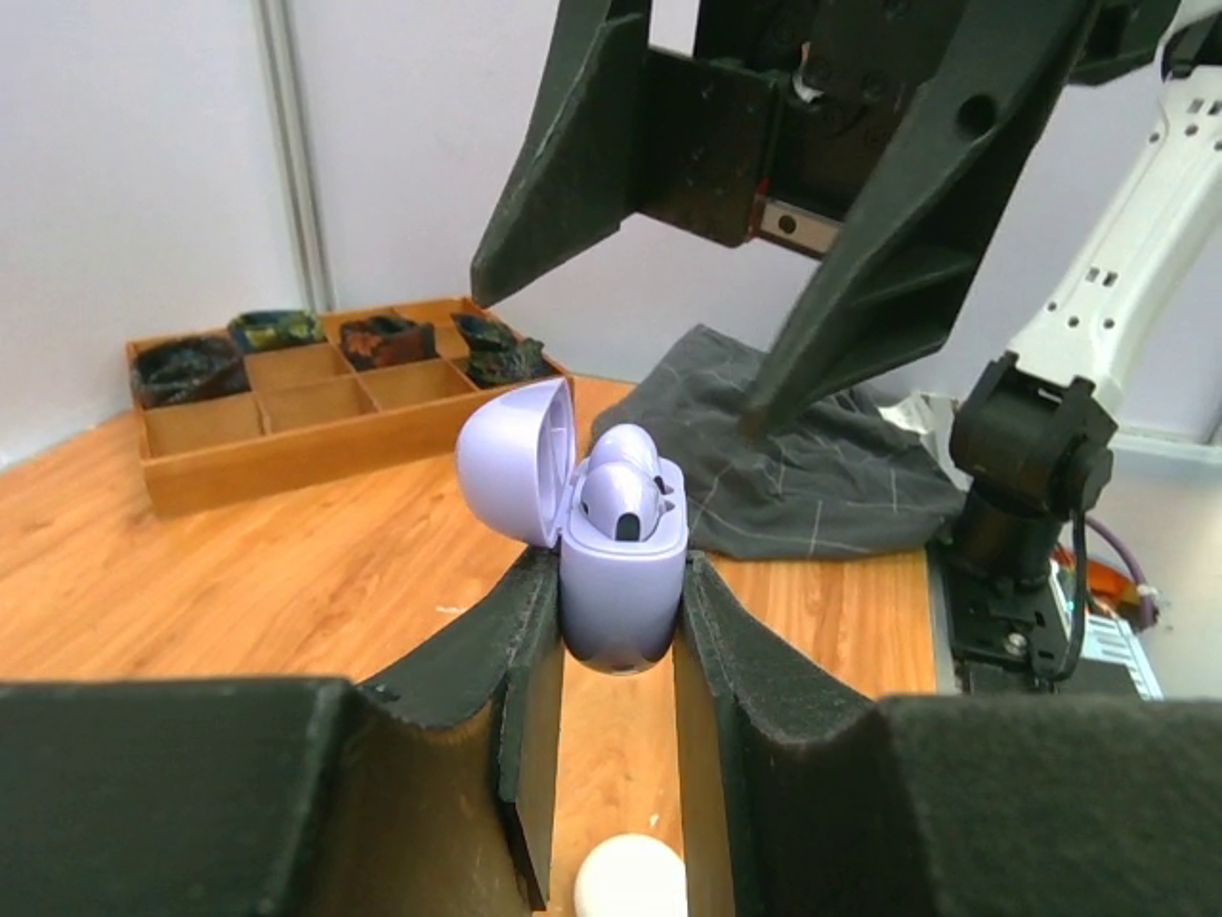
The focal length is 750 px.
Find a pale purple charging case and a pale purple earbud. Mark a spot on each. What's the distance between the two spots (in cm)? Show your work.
Pale purple charging case: pixel (516, 453), depth ≈ 11.5 cm
Pale purple earbud: pixel (621, 501), depth ≈ 11.6 cm
Offset in the image plane ≈ 1.8 cm
Depth offset = 11.6 − 11.5 = 0.1 cm
Total distance = √(offset in the image plane² + depth offset²) = √(1.8² + 0.1²) = 1.8 cm
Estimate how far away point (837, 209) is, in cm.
22.1
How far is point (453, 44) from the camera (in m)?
0.760
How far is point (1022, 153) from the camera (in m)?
0.166
